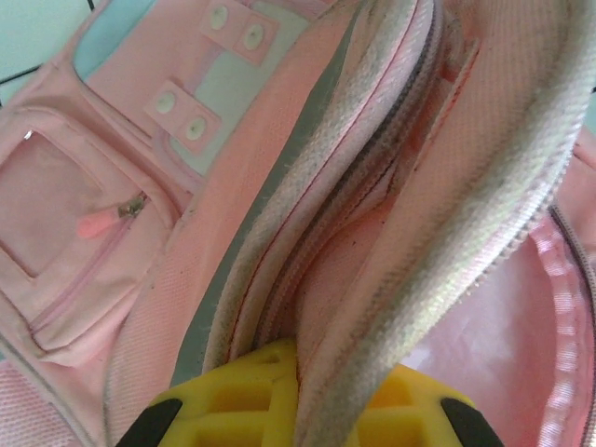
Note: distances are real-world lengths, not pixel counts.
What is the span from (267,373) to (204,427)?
0.059 ft

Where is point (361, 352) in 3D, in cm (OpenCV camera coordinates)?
(1.0, 1.9, 5.5)

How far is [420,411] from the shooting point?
0.060m

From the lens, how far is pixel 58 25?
0.310 meters

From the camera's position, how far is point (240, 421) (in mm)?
59

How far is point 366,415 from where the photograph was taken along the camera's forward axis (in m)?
0.059

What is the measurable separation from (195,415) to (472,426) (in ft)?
0.144

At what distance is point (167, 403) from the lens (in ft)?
0.205

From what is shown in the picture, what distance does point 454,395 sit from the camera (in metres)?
0.066

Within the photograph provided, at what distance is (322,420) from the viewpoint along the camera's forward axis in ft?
0.176

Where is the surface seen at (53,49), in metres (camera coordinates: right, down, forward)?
(-0.204, -0.148, 0.306)

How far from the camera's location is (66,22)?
0.310 meters

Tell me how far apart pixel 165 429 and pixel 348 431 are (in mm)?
28

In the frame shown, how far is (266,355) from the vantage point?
8.1 centimetres

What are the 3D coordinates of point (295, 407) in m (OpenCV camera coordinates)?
(0.000, 0.031, 0.063)

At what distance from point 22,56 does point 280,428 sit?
0.380m
